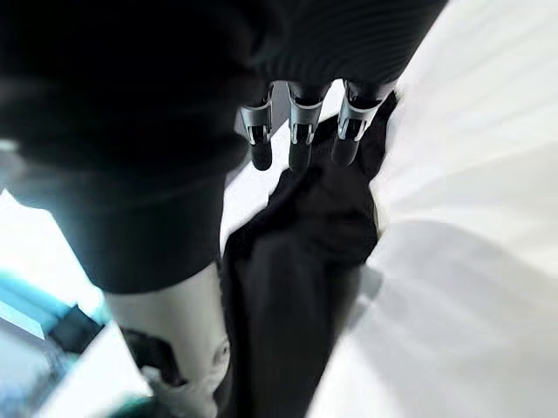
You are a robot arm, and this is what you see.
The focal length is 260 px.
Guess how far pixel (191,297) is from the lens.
7.1 cm

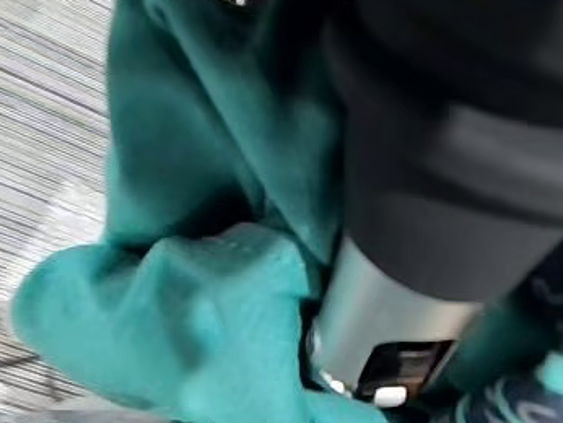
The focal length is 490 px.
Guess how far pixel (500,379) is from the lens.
8.0 cm

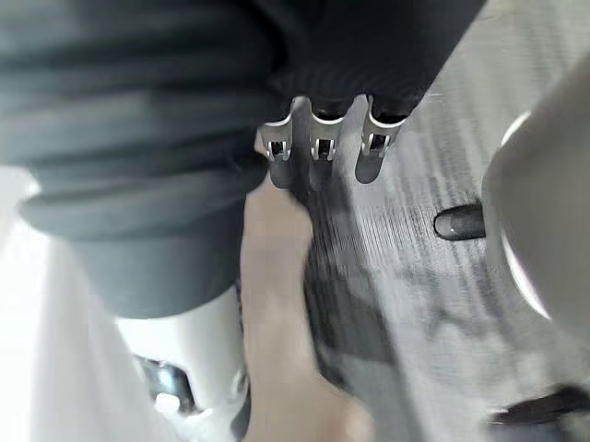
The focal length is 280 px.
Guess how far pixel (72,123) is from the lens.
5.0 cm

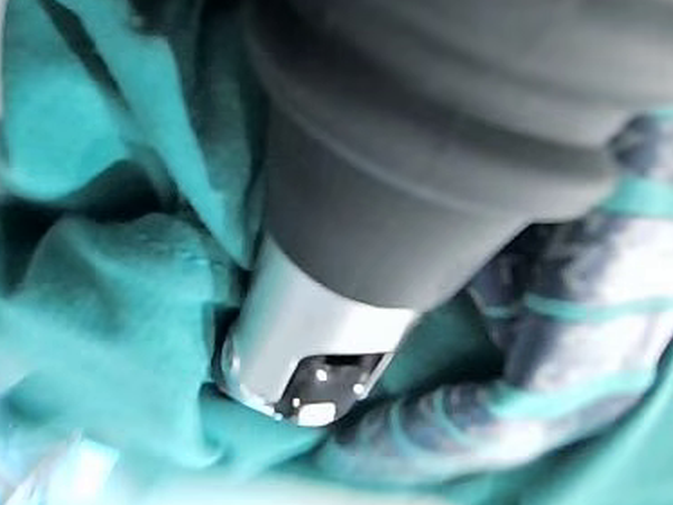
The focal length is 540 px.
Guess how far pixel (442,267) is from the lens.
10.4 cm

